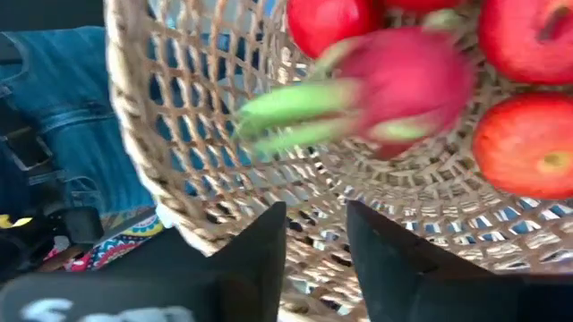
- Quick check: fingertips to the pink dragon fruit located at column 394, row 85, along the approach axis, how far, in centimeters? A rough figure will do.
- 8 centimeters ahead.
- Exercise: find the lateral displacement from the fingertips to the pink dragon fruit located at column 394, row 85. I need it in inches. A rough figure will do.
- Just about 2 inches to the right.
